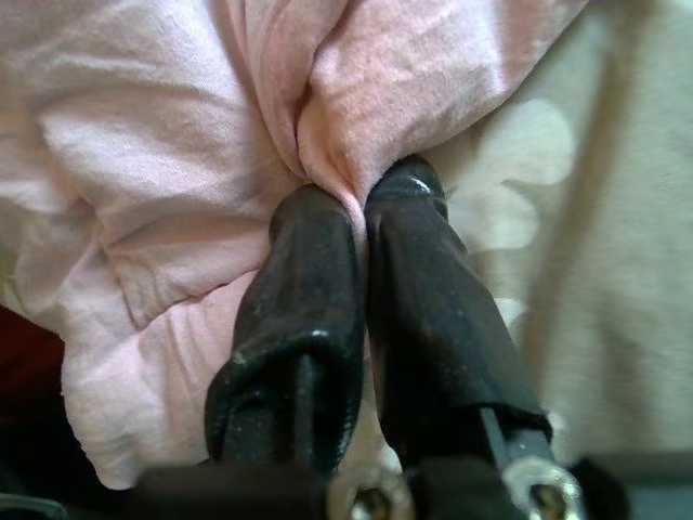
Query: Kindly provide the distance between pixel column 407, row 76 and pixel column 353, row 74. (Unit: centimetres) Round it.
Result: 1 cm
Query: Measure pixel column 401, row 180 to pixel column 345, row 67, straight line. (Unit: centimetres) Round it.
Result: 2 cm
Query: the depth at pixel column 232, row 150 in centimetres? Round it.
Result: 9 cm
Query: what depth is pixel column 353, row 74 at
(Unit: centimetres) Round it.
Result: 7 cm
